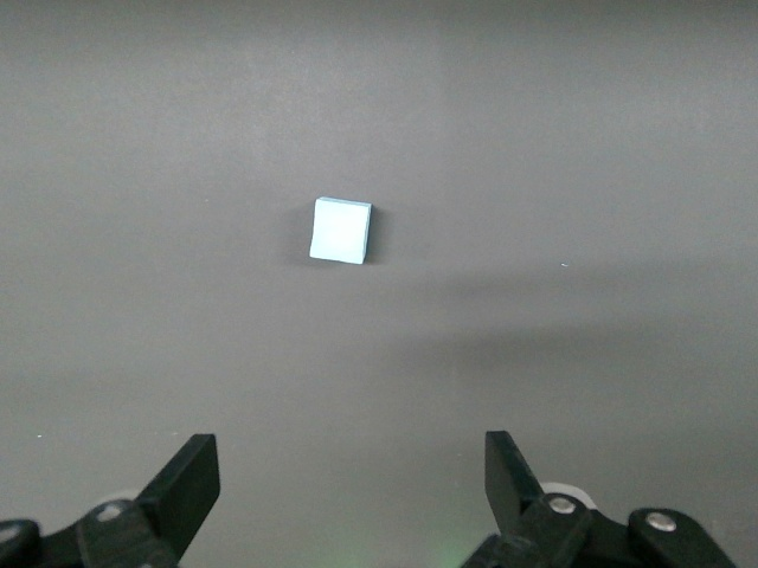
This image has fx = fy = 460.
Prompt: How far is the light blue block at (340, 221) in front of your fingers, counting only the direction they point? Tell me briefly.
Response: 33.9 centimeters.

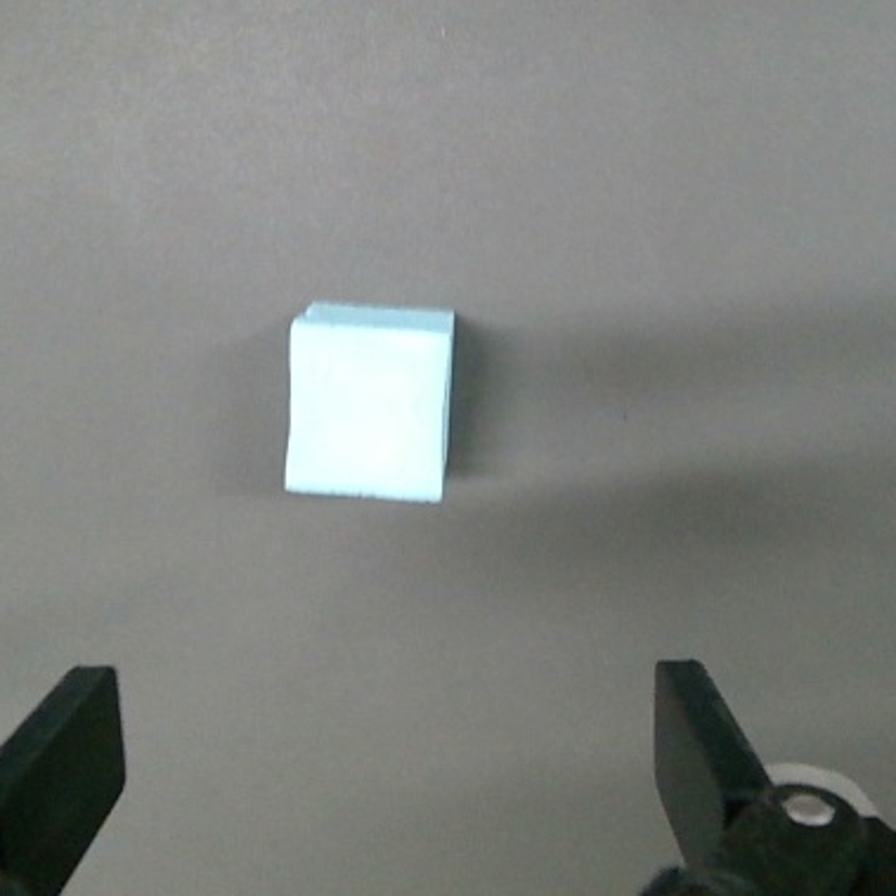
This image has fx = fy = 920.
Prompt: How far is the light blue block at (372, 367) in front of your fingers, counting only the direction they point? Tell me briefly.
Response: 16.6 centimeters.

